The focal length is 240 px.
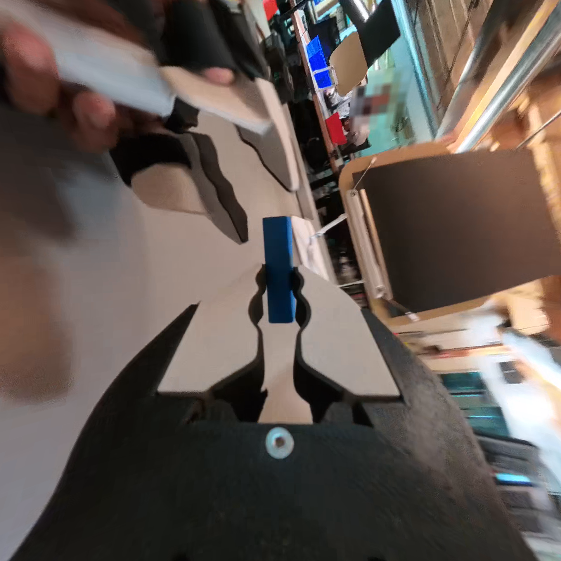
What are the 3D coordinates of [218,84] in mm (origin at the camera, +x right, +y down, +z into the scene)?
(-29, -91, 110)

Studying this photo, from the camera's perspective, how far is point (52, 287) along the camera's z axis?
0.133m

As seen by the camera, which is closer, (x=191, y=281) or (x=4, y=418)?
(x=4, y=418)

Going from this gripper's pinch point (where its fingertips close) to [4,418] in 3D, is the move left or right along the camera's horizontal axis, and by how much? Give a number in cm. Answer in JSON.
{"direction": "left", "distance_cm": 12.5}

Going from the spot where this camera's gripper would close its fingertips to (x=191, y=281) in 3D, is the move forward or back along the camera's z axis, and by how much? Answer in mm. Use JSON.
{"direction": "forward", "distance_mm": 79}

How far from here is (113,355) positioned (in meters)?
0.151

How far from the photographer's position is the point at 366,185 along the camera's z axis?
450mm

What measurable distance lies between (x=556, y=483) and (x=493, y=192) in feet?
26.834

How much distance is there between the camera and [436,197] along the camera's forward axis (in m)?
0.452

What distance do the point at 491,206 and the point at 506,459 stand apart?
1226 mm

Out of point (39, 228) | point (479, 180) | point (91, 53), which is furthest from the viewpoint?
point (479, 180)

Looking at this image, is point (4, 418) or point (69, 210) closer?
point (4, 418)

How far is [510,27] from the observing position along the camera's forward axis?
269.6cm

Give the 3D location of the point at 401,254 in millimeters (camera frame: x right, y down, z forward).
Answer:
(227, -49, 443)

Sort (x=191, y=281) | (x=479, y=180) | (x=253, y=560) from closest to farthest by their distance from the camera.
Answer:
(x=253, y=560) → (x=191, y=281) → (x=479, y=180)

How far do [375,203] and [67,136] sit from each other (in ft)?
1.433

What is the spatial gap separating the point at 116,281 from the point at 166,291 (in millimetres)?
40

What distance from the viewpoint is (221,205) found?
156mm

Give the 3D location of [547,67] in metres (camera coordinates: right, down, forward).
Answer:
(3.409, -2.712, 2.999)

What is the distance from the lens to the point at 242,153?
0.386 metres

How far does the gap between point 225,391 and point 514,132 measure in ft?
20.546

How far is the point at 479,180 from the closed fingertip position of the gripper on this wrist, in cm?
55.1

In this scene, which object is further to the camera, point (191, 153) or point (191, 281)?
point (191, 281)

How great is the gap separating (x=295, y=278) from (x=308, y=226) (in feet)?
1.716

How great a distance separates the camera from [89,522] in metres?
0.040

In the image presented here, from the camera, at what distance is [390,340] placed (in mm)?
82

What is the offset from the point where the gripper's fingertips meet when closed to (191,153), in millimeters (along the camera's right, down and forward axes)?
(-58, -76, 10)
